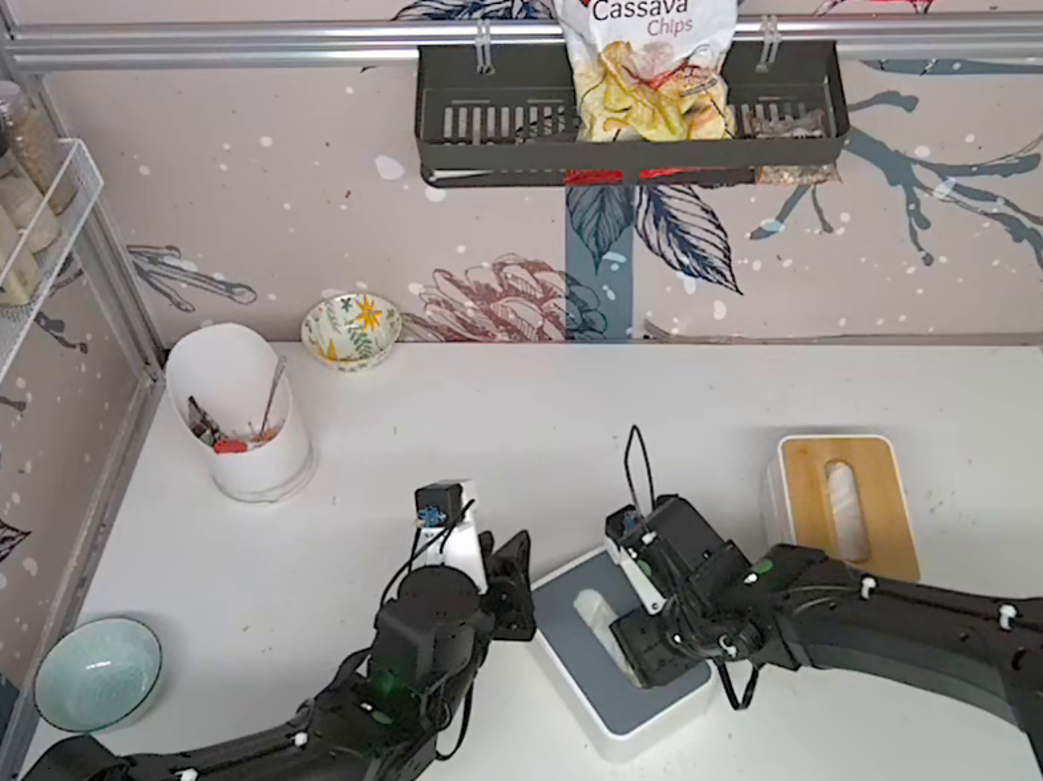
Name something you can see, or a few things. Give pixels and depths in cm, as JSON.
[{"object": "floral patterned small bowl", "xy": [343, 330], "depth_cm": 122.7}, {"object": "white utensil holder cup", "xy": [230, 384], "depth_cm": 101.8}]
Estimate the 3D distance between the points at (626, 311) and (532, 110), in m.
0.359
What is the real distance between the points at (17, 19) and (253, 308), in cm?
40.5
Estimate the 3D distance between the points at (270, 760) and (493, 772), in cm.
36.6
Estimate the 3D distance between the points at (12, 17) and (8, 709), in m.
0.676
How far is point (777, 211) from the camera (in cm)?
115.9
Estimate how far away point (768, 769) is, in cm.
88.9
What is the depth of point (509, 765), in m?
0.892
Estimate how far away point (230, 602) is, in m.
1.007
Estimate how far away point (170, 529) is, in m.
1.074
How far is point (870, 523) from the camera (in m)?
0.950
